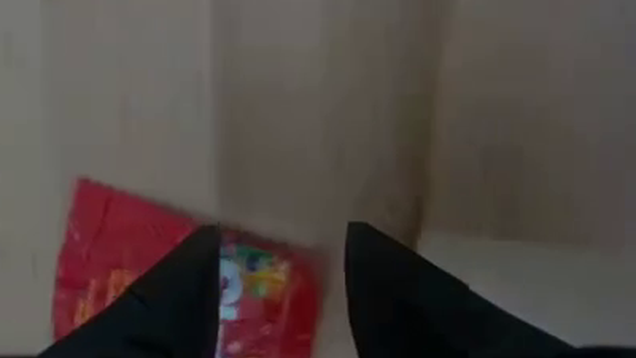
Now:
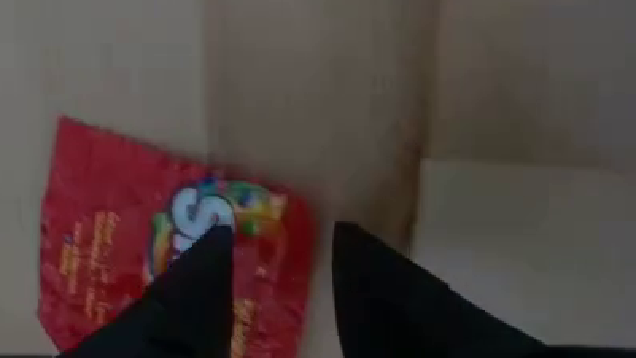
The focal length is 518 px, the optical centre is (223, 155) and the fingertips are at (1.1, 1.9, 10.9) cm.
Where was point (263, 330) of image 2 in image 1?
out of view
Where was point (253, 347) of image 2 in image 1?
out of view
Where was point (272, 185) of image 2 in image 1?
[277, 247]
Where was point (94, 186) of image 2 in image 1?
[109, 244]
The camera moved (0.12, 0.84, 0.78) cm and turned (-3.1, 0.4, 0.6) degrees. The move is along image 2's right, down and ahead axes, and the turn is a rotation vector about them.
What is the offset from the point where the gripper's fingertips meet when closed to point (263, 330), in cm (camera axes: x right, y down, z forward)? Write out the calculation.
Match in image 1: out of view, so can't triangulate
Depth by eye ≈ 11.8 cm
Right of the camera = (x − centre x) × depth ÷ focal length = (263 − 223) × 11.8 ÷ 518 = 0.9 cm
Down from the camera = (y − centre y) × depth ÷ focal length = (330 − 155) × 11.8 ÷ 518 = 4.0 cm
From the fingertips = (right, down, depth) − fingertips = (0.9, 4.0, 11.8) − (1.1, 1.9, 10.9) = (-0.2, 2.1, 0.9) cm
Between the fingers? no
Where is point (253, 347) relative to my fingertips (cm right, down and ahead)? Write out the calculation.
Match in image 1: out of view, so can't triangulate
Depth by eye ≈ 11.9 cm
Right of the camera = (x − centre x) × depth ÷ focal length = (253 − 223) × 11.9 ÷ 518 = 0.7 cm
Down from the camera = (y − centre y) × depth ÷ focal length = (347 − 155) × 11.9 ÷ 518 = 4.4 cm
From the fingertips = (right, down, depth) − fingertips = (0.7, 4.4, 11.9) − (1.1, 1.9, 10.9) = (-0.4, 2.5, 1.0) cm
Between the fingers? no
